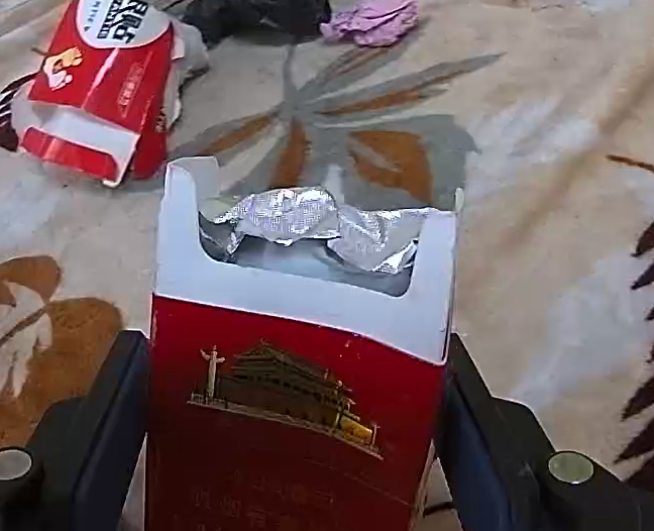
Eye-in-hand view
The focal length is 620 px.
(1) what depth is the pink crumpled paper at (x=376, y=18) at
Answer in a sentence.
Solution: The camera is separated from the pink crumpled paper at (x=376, y=18) by 11.5 in.
(2) Camera distance of the open red cigarette pack at (x=296, y=393)? Answer in a sentence.
Solution: The open red cigarette pack at (x=296, y=393) is at a depth of 4.1 in.
(3) Camera distance of pixel (x=27, y=92)? Answer in a sentence.
Solution: The scene depth at pixel (x=27, y=92) is 10.7 in.
(4) Can you tell how far pixel (x=401, y=93) is from the camera? Answer in a sentence.
Solution: The estimated depth of pixel (x=401, y=93) from the camera is 10.9 in.
(5) Judging by depth only, is the black crumpled wad at (x=265, y=4) nearer to the viewer than the leaf-patterned blanket at (x=649, y=140)? Answer yes or no.
Solution: no
(6) Need depth of pixel (x=576, y=414) from the camera. Answer in a sentence.
Solution: The estimated depth of pixel (x=576, y=414) from the camera is 6.7 in.
